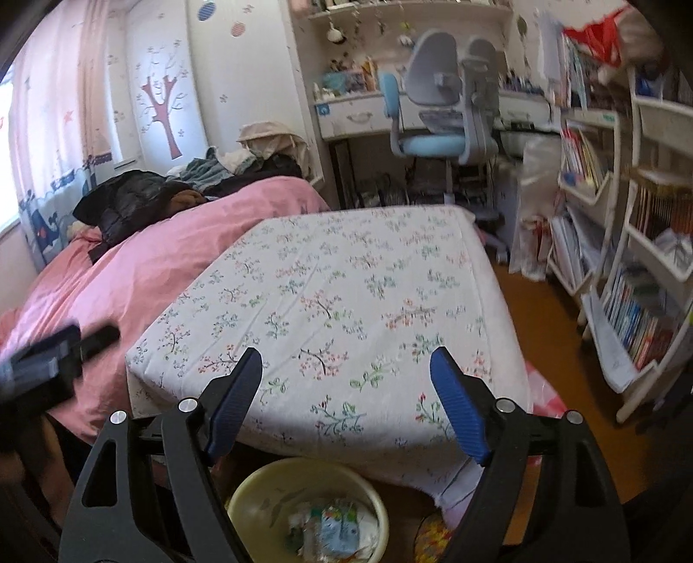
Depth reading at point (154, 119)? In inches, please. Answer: 46.1
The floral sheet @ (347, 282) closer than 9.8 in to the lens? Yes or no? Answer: No
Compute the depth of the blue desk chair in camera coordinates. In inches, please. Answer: 31.4
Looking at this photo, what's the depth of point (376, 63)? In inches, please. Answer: 50.7
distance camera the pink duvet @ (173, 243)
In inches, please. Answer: 20.4
